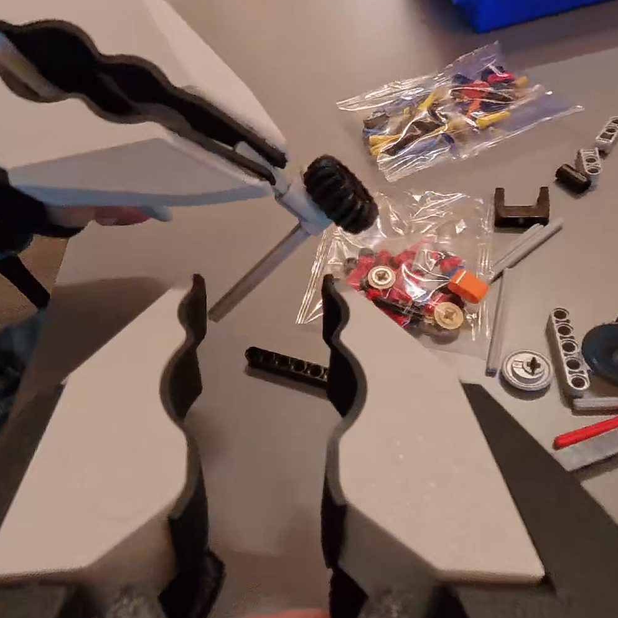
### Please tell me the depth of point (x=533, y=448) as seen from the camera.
8.3cm.

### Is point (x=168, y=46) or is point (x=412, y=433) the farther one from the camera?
Point (x=168, y=46).

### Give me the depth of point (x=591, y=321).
22.3cm.

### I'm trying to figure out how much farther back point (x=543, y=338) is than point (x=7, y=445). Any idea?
14.7cm.

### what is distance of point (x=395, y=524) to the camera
6.8cm.

